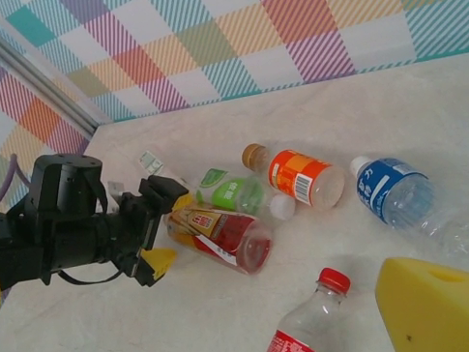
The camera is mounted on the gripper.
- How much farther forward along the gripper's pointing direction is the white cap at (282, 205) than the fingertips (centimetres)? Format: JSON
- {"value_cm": 32.6}
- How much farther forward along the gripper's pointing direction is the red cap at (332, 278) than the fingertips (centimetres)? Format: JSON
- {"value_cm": 21.8}
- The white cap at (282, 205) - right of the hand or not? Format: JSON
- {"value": true}
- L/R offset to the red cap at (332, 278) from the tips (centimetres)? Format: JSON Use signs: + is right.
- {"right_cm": 15.4}
